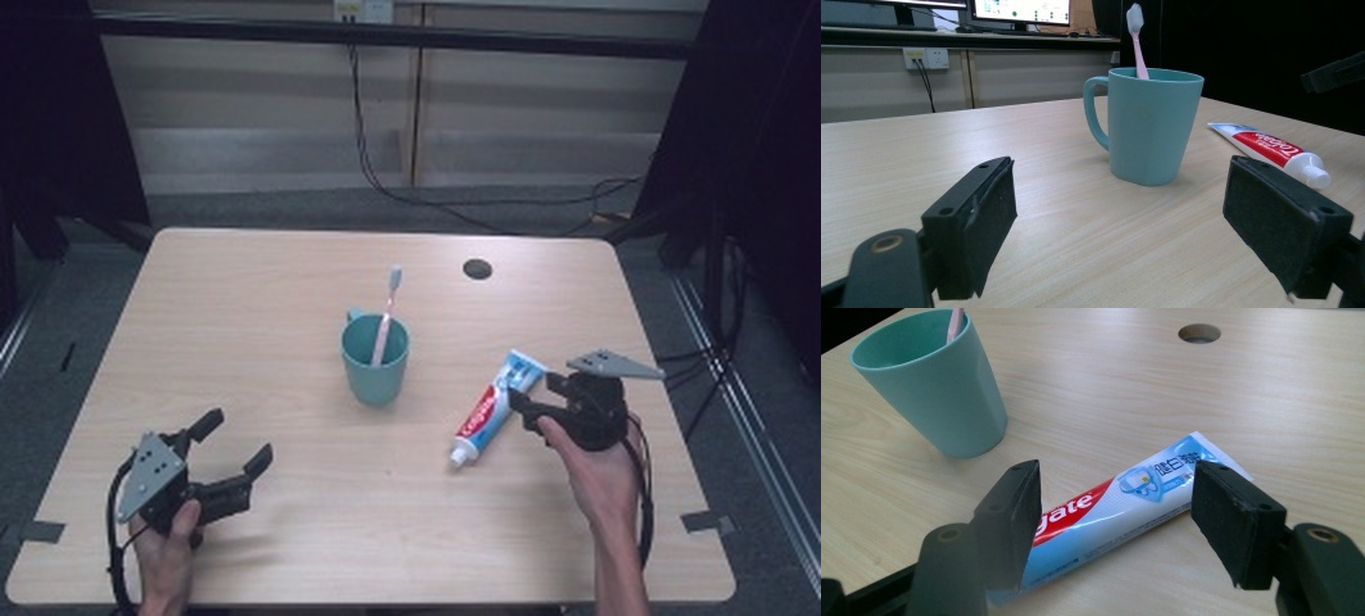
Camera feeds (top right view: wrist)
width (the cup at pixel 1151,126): 0.11 meters
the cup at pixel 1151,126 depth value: 0.24 meters
